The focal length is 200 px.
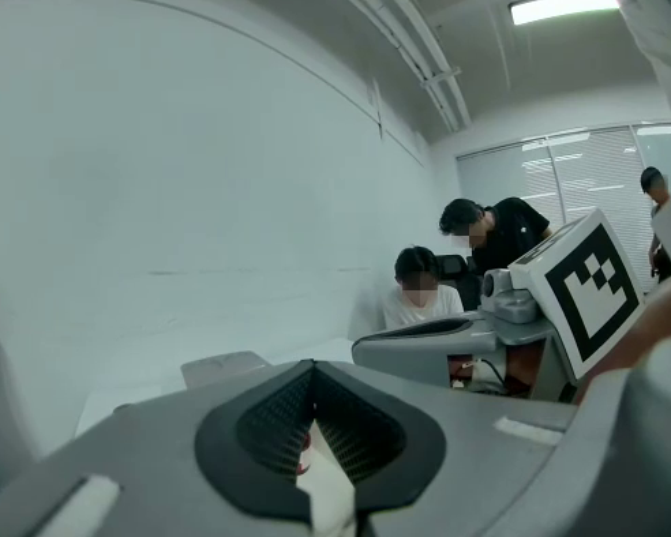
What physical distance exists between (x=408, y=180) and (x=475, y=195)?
1.153m

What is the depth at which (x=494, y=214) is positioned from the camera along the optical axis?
3.141 feet

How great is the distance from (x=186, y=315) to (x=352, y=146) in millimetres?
1196

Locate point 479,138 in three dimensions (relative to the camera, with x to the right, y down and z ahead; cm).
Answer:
(184.5, -160.8, 206.7)

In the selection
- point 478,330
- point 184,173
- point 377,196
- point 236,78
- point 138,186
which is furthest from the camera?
point 377,196

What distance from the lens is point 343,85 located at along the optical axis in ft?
3.693

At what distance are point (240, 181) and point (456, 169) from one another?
2.670m

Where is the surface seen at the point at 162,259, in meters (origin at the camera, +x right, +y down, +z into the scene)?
(-0.465, -0.021, 0.448)

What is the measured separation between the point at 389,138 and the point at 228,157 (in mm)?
1439

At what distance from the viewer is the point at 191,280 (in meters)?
0.506

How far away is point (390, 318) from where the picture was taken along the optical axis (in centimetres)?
112.6

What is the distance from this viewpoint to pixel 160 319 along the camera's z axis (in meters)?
0.436

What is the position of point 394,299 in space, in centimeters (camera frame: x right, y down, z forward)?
(33.1, 17.1, 112.9)

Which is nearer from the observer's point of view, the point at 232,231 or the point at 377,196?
the point at 232,231

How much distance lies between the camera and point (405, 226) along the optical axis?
1602 millimetres

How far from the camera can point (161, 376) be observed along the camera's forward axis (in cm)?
42.0

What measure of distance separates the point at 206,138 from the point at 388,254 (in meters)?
1.179

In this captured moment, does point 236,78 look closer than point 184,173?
No

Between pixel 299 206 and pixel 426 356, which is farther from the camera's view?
pixel 299 206

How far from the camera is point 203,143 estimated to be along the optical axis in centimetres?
52.1

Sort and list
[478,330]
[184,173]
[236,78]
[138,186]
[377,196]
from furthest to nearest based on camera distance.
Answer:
[377,196], [236,78], [184,173], [138,186], [478,330]

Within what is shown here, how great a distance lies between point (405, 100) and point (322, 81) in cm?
178.1

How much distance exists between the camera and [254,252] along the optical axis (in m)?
0.661
